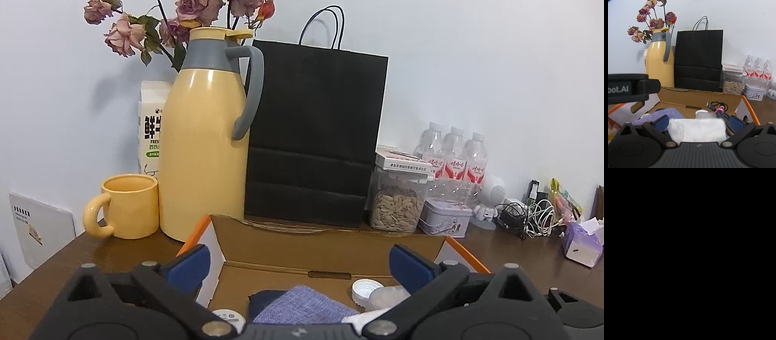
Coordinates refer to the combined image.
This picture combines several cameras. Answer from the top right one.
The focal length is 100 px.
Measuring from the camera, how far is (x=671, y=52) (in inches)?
16.16

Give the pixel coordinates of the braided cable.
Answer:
(722, 113)

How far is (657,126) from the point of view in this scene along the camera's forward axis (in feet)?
0.313

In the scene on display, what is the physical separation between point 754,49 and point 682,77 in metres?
0.464

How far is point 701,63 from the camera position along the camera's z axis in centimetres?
47.5

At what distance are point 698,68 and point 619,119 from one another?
0.410 metres

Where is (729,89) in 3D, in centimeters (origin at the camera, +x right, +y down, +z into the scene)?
(18.3, 2.3, 44.6)

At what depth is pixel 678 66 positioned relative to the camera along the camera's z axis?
0.516 m

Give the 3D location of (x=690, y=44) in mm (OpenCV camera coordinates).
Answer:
(-12, -206, 475)

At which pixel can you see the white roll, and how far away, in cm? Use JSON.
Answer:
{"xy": [698, 130], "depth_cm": 14.7}

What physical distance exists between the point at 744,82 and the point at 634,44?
0.913m

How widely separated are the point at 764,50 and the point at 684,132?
0.612m

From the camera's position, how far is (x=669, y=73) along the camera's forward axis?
0.424 metres

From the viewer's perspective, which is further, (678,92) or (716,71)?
(716,71)

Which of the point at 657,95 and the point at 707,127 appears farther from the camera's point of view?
the point at 657,95

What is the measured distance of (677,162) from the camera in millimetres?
37

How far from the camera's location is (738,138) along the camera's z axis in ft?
0.182

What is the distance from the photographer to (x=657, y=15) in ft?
1.892

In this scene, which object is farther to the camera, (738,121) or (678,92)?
(678,92)

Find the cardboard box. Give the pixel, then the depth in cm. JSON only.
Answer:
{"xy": [699, 98], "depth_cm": 32.0}
